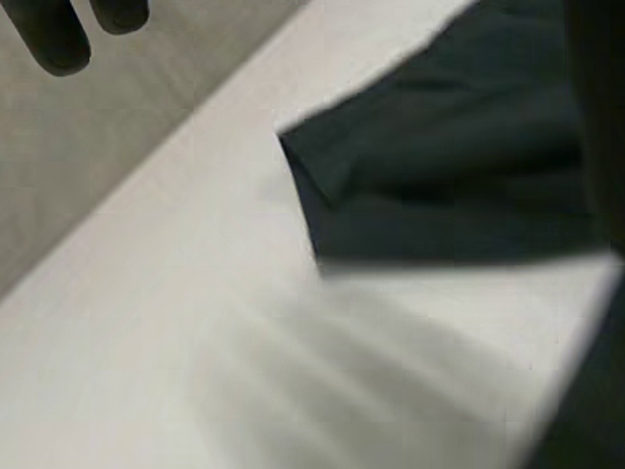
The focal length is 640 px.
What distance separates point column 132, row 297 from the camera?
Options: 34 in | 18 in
18 in
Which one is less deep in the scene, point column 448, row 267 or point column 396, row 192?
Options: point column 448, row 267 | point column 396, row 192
point column 448, row 267
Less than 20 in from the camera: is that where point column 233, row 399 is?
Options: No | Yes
Yes
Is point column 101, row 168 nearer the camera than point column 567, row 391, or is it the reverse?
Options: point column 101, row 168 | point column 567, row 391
point column 567, row 391
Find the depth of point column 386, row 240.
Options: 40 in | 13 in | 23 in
13 in
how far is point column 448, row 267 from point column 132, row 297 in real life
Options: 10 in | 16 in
10 in
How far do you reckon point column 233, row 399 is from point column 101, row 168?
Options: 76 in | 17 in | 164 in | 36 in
17 in
